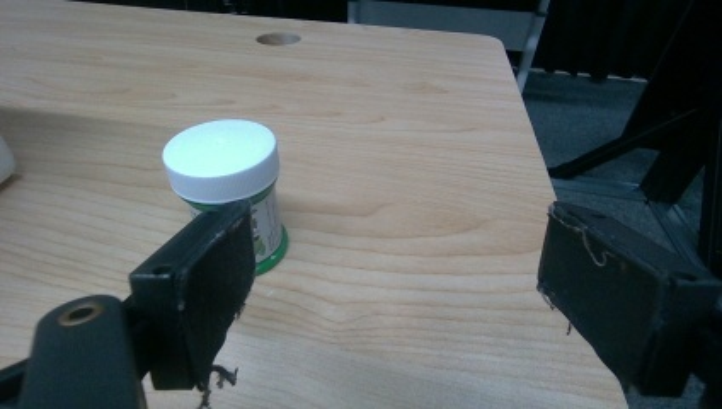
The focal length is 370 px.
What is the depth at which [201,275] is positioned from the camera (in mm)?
67

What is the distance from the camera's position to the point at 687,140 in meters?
1.051

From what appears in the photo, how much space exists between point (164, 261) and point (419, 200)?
154mm

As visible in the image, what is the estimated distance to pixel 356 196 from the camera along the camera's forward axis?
20.3cm

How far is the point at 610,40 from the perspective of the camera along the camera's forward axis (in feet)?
5.955

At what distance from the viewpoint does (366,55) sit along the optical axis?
1.249ft

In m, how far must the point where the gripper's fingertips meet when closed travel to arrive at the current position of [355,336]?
0.052

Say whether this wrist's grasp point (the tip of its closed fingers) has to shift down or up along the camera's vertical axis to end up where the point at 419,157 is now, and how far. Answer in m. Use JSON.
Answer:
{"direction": "up", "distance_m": 0.036}

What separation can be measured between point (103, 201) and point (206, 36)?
0.295 metres

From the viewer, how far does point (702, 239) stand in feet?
3.150

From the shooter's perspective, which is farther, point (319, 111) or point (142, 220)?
point (319, 111)

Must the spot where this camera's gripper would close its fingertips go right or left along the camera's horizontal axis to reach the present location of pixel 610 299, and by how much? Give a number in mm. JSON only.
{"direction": "right", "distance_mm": 41}

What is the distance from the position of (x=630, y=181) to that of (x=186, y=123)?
1.422 m

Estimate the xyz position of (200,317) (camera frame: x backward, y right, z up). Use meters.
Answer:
(-0.067, -0.029, -0.021)

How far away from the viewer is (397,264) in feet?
0.548

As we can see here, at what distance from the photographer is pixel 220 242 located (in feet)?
0.244

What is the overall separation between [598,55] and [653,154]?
76.1 cm

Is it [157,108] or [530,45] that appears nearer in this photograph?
[157,108]

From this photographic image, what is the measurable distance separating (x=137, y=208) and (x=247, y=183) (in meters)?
0.097

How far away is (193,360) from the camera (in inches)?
2.52

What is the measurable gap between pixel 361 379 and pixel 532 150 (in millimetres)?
192

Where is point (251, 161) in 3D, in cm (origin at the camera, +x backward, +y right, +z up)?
(-13.0, -3.8, 1.5)

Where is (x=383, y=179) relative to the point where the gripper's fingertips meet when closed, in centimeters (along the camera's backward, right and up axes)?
(-10.3, 0.5, 2.1)

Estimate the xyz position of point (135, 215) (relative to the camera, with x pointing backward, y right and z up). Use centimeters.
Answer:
(-18.6, -11.4, -0.6)

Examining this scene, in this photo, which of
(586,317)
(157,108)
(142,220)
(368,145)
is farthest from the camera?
(157,108)

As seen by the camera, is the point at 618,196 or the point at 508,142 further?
the point at 618,196

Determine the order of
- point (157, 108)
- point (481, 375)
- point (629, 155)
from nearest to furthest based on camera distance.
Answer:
1. point (481, 375)
2. point (157, 108)
3. point (629, 155)
